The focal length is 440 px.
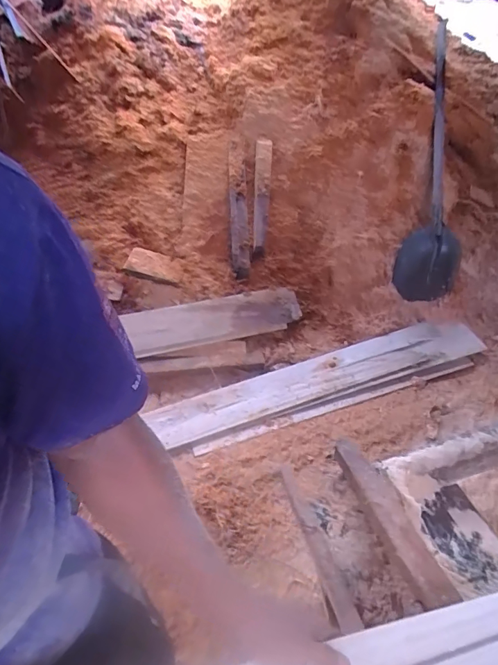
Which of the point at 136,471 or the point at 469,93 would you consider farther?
the point at 469,93

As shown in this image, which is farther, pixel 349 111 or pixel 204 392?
pixel 349 111

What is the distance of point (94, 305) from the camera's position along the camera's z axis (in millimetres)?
241

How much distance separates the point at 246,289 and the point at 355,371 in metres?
0.549

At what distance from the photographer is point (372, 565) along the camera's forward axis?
744 mm

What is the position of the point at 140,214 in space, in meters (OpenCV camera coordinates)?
(-0.498, -0.540, 2.006)

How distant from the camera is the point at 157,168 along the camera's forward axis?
1986 millimetres

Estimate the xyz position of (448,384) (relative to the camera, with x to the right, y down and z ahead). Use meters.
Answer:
(0.746, 0.196, 1.634)

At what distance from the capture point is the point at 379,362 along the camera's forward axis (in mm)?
1697

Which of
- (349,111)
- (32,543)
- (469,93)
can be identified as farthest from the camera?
(469,93)

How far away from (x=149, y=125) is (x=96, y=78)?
388 mm

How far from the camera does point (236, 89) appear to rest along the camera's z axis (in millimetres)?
2017

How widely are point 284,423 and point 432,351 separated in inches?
26.24

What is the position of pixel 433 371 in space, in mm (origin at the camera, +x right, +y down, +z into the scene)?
(697, 145, 1647)

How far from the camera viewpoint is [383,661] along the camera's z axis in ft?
1.495

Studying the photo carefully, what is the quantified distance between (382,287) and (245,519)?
3.587 ft

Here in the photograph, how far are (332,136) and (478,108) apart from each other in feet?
2.708

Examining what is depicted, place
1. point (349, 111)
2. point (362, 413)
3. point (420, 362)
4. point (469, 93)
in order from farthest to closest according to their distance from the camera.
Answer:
point (469, 93), point (349, 111), point (420, 362), point (362, 413)

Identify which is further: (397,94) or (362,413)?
(397,94)

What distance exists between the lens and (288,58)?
6.573 ft

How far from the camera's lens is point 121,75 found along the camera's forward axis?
2079 millimetres

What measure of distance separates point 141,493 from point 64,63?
2.338 m

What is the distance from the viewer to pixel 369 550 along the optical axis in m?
0.762
